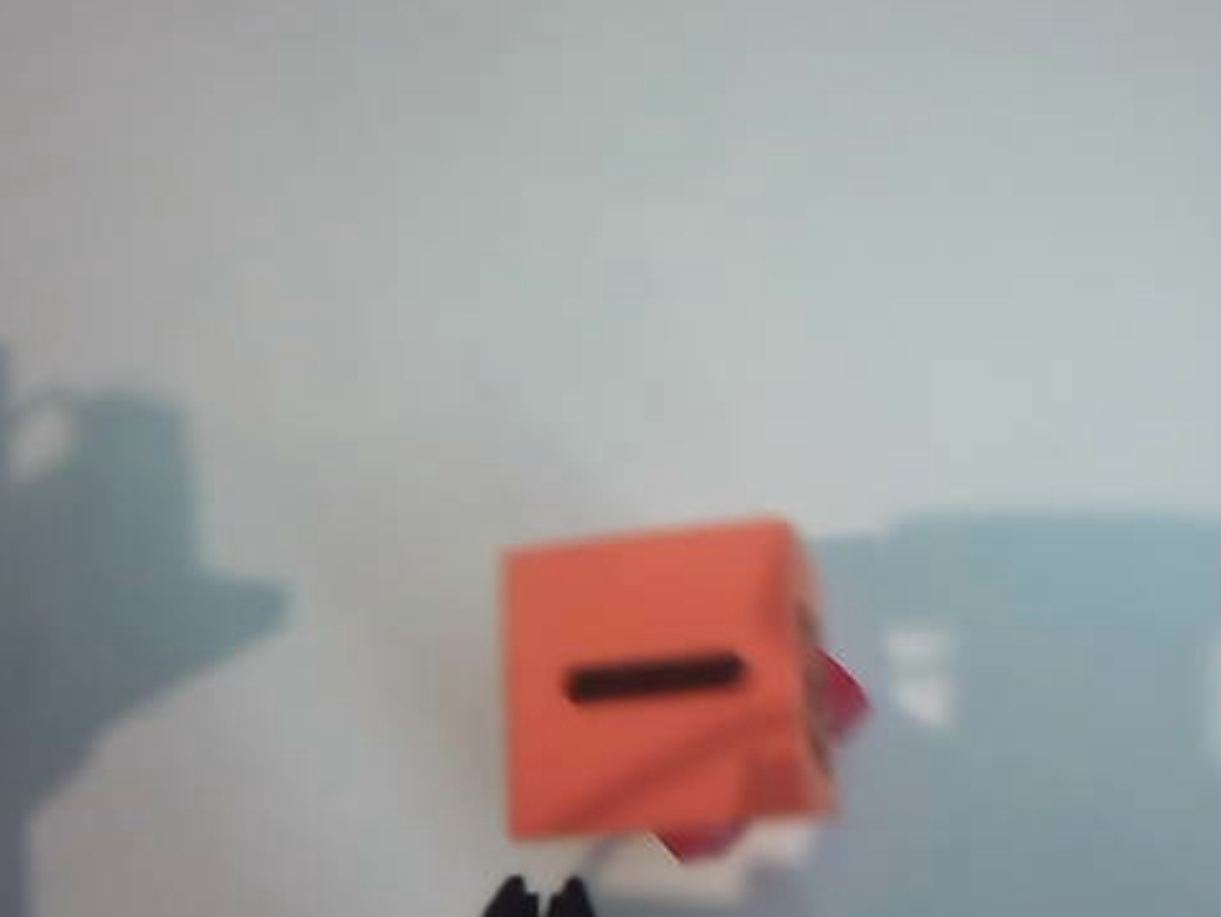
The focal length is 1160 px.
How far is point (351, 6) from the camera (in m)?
0.375
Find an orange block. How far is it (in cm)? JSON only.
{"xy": [660, 675], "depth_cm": 18.5}
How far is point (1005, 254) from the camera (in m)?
0.297
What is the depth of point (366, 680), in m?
0.307
